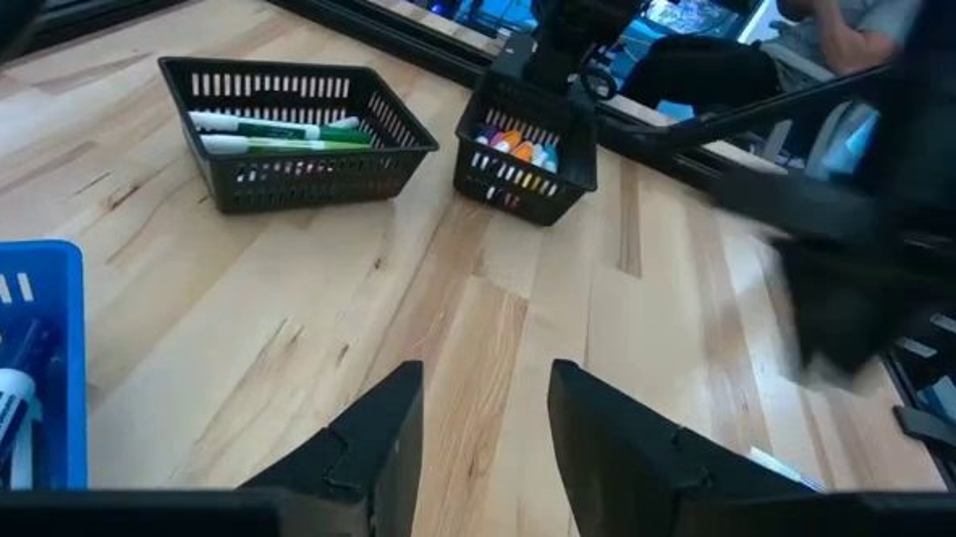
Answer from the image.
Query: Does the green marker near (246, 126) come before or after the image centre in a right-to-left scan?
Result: After
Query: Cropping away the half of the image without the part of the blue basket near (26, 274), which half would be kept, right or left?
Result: Left
